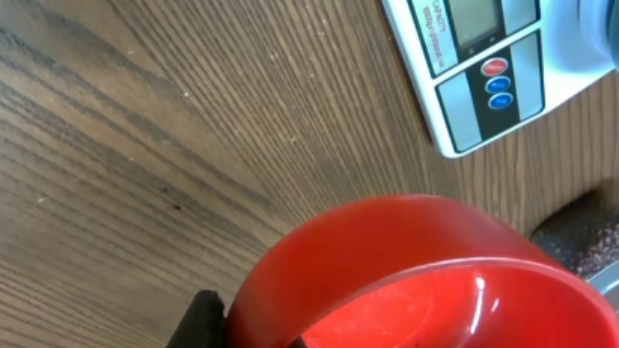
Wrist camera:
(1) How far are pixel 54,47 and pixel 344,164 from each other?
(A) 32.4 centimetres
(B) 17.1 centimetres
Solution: B
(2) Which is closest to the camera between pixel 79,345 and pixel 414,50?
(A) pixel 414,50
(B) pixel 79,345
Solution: A
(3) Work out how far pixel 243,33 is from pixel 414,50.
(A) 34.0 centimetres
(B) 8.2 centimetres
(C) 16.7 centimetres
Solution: B
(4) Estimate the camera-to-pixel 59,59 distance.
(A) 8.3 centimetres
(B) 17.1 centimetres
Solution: B
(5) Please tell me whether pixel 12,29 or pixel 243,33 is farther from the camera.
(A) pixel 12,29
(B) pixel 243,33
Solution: B
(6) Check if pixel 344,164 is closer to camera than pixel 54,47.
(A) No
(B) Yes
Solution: A
